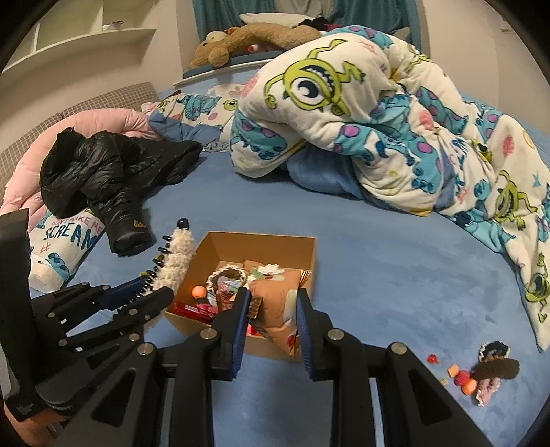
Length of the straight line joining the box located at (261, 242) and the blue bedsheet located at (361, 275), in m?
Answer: 0.190 meters.
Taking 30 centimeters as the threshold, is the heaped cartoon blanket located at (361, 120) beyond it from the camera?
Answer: Yes.
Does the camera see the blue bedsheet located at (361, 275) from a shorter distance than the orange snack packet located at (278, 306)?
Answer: No.
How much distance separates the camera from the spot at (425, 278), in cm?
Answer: 31.8 centimeters.
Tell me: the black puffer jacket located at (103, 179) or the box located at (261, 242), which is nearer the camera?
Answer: The box.
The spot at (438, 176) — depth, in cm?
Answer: 39.2 centimeters.
